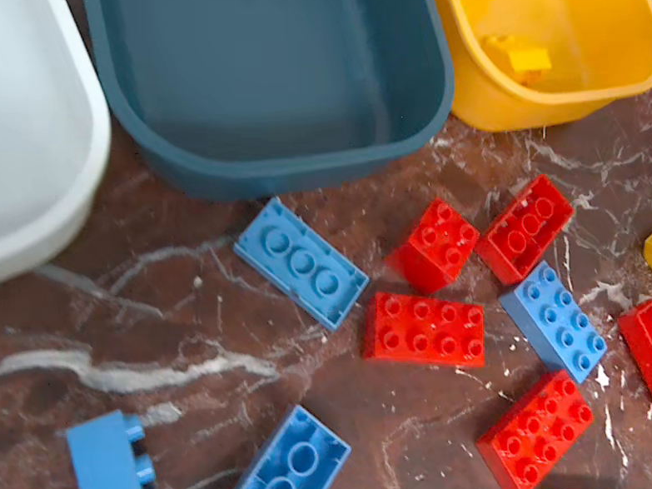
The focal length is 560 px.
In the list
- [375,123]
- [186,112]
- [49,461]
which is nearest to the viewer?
[49,461]

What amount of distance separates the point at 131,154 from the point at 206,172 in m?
0.08

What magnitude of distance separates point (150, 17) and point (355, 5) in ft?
0.39

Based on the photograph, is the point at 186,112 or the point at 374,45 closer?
the point at 186,112

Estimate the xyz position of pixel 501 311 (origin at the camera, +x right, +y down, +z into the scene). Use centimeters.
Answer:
(10.8, 3.8, 32.9)

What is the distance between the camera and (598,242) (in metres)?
0.36

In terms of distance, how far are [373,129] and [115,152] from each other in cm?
13.8

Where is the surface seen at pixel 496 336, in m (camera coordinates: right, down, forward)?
(0.103, 0.051, 0.324)

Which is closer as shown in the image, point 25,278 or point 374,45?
point 25,278

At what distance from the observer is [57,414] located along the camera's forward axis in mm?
262

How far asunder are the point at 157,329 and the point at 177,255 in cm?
3.4

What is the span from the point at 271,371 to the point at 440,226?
0.11 meters

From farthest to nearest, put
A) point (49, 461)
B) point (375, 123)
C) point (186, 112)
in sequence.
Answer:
1. point (375, 123)
2. point (186, 112)
3. point (49, 461)

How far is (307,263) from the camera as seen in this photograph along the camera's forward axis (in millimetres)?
298

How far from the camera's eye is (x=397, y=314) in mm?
286

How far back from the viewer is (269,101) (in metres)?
0.32

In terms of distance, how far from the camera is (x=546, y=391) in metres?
0.30

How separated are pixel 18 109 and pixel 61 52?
53 mm

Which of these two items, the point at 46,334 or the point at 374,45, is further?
the point at 374,45

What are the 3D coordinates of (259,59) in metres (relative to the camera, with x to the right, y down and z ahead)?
(-0.036, -0.099, 0.326)

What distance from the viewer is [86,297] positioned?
0.28m

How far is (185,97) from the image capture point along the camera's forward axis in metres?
0.31

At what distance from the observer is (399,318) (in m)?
0.29
